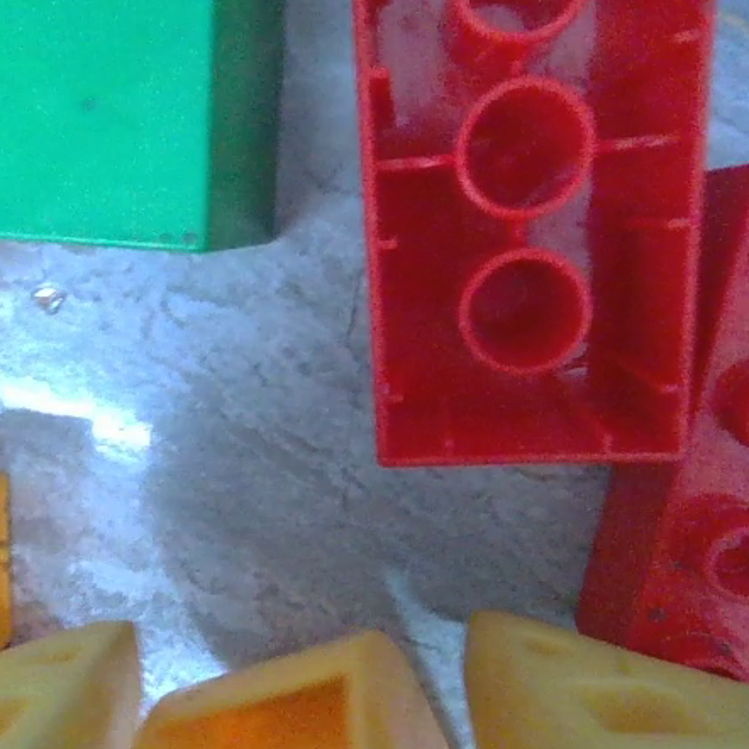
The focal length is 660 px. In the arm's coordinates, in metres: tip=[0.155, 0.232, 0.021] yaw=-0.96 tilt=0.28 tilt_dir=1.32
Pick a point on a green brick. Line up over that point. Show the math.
Green brick: pixel (58, 110)
Spot straight below the gripper: (308, 637)
Gap right in the image ~ -0.018 m
Gap up in the image ~ 0.069 m
Image right, in the arm's axes = (cos(yaw), sin(yaw)) = (cos(-0.96), sin(-0.96)) = (0.574, -0.819)
Image up, in the arm's axes = (-sin(yaw), cos(yaw)) = (0.819, 0.574)
Move = gap right * image right + gap up * image up = -0.018 * (0.574, -0.819) + 0.069 * (0.819, 0.574) = (0.046, 0.054) m
Goal = tip + move = (0.155, 0.232) + (0.046, 0.054) = (0.201, 0.286) m
Distance to move = sqrt(0.046**2 + 0.054**2) = 0.071 m
Lined up before the move (within 0.02 m)? 0.071 >= 0.02, so no
